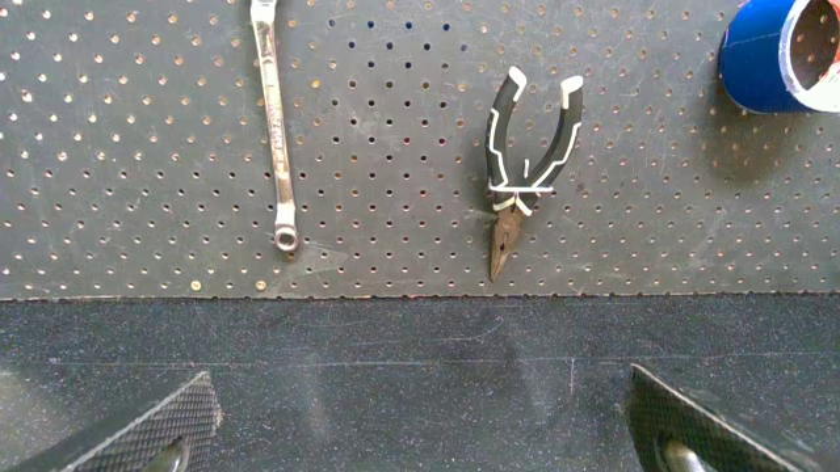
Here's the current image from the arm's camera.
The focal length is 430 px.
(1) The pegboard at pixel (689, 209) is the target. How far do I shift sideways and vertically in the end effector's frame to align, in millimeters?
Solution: right 211, down 59
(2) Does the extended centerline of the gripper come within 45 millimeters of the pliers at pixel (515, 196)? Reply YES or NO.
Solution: NO
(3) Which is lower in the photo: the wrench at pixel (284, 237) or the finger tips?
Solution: the finger tips
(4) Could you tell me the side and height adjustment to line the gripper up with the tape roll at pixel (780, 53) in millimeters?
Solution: right 218, up 59
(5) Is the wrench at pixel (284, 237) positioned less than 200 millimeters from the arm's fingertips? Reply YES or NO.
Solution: NO
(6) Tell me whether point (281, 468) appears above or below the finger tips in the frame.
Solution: below
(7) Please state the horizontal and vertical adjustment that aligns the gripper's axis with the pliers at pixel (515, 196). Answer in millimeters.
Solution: right 60, down 35
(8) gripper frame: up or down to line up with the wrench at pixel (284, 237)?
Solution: down
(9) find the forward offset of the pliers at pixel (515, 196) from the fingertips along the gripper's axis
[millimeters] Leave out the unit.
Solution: 217
